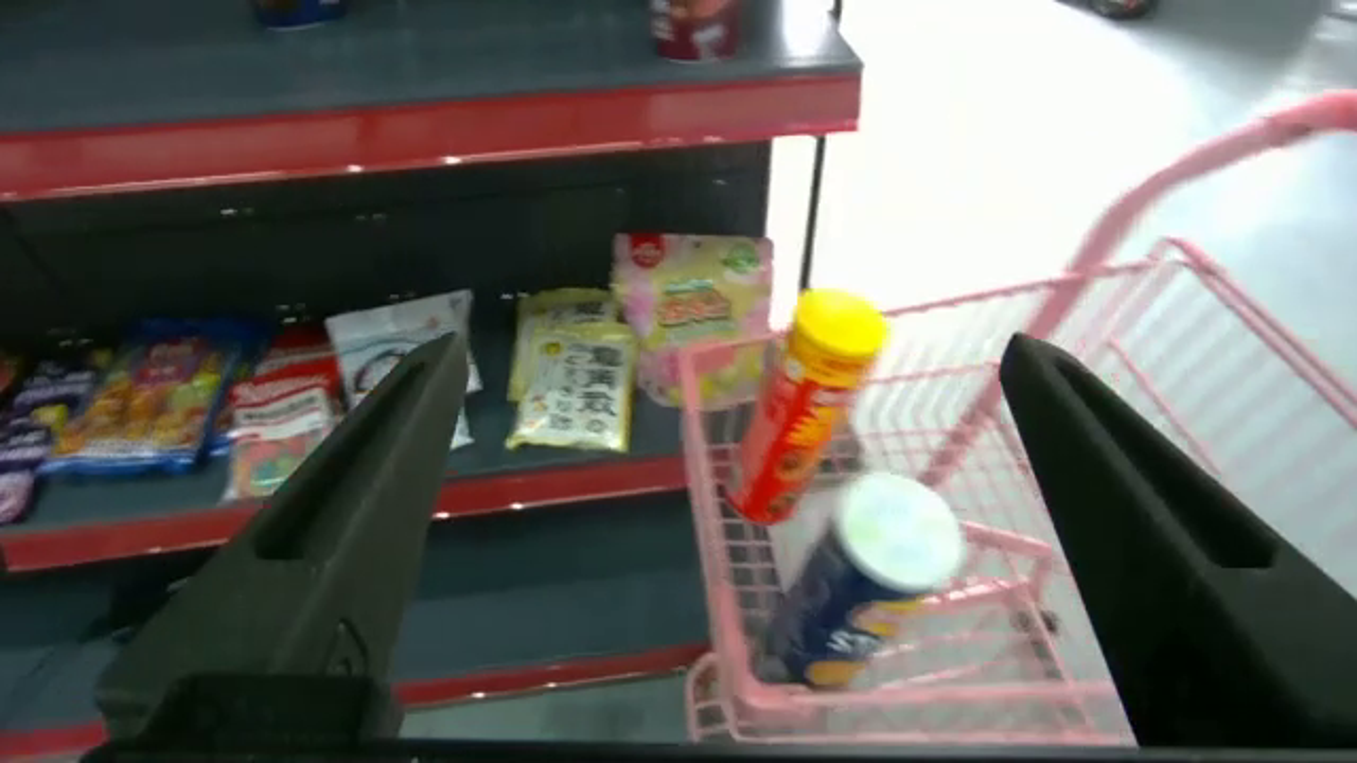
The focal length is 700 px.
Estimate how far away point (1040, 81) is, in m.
2.69
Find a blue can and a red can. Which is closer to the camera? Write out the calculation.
Blue can: at (861, 583), depth ≈ 33.3 cm
Red can: at (802, 407), depth ≈ 48.7 cm
Comparison: 33.3 < 48.7
Closer: blue can
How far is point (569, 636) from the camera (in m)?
1.03
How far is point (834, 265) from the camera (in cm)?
194.8
